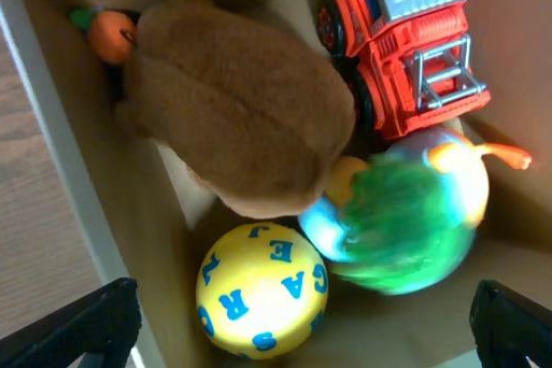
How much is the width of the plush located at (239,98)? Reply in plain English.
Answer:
9.1 centimetres wide.
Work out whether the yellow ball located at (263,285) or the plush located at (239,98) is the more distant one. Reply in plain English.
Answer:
The yellow ball, by depth.
